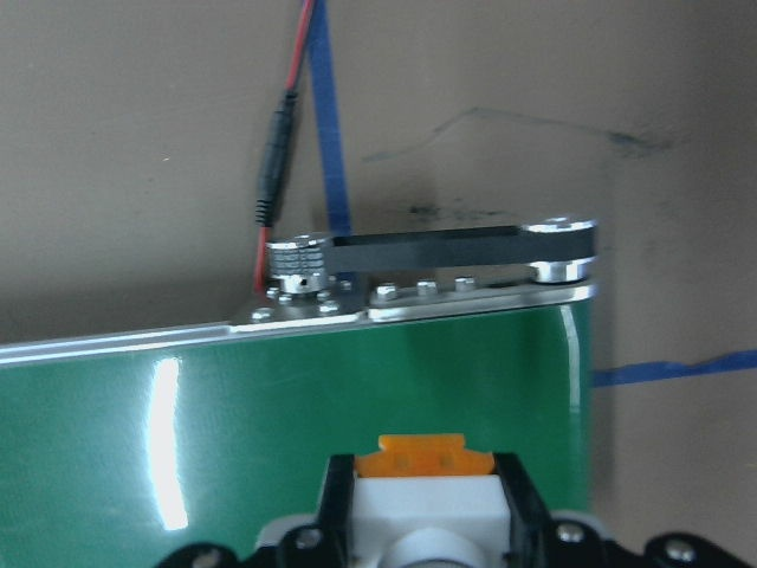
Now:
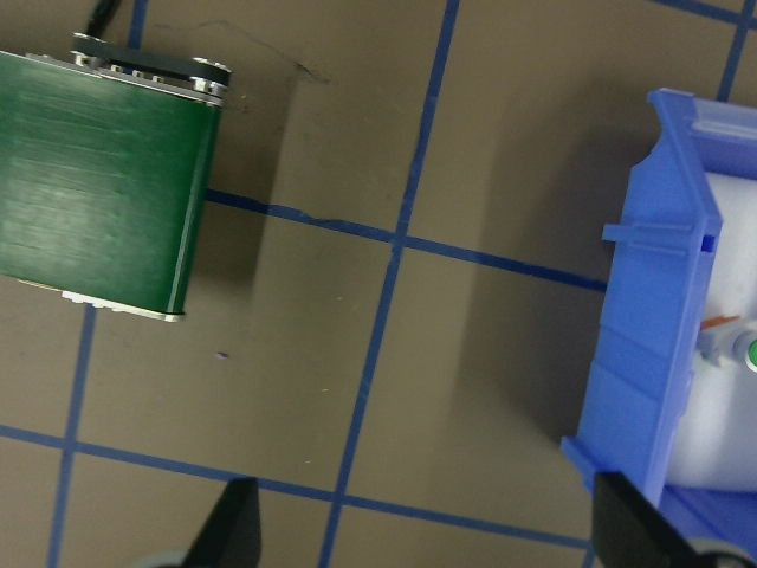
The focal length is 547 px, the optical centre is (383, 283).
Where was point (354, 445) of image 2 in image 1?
out of view
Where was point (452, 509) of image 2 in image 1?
out of view
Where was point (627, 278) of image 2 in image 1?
out of view
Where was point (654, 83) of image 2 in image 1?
out of view
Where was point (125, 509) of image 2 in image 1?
out of view
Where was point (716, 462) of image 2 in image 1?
out of view
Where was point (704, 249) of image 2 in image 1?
out of view
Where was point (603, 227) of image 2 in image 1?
out of view
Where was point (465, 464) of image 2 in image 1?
out of view
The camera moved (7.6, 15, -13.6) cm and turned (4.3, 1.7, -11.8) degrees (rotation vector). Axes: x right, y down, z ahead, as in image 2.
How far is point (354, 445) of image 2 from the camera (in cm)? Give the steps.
Match in image 1: out of view, so can't triangulate
Estimated depth ~ 48.8 cm
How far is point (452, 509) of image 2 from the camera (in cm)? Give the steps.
Match in image 1: out of view, so can't triangulate
Estimated depth ~ 50.1 cm
